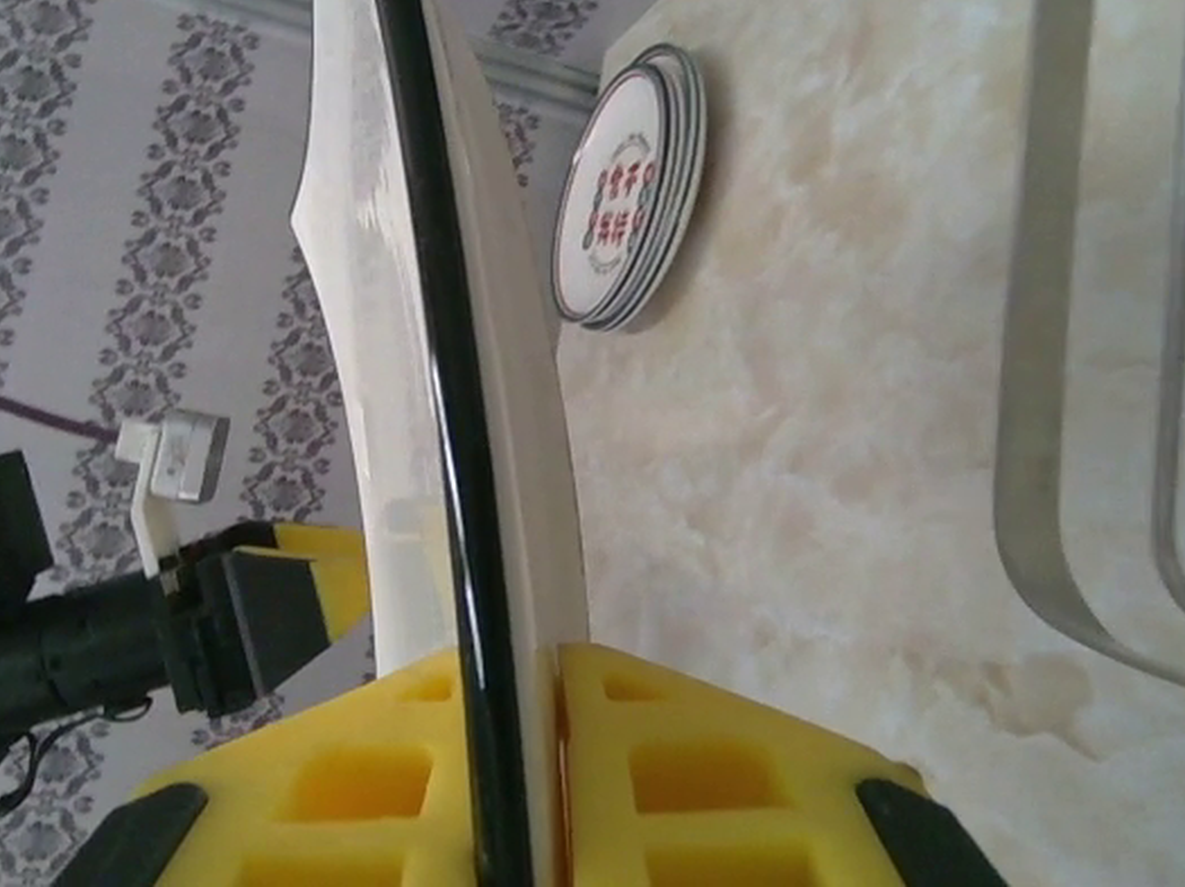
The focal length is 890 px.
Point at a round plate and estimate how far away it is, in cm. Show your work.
Position in the image: (612, 188)
Opposite edges: (585, 317), (635, 67)
Size in the image = sqrt((635 - 585)^2 + (317 - 67)^2) = 255 px
True size ≈ 17.5 cm
Depth = focal length * true size / size in the image = 890 * 17.5 / 255 = 61.1 cm
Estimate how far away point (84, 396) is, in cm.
72.8
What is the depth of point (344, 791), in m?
0.071
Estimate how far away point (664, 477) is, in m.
0.537
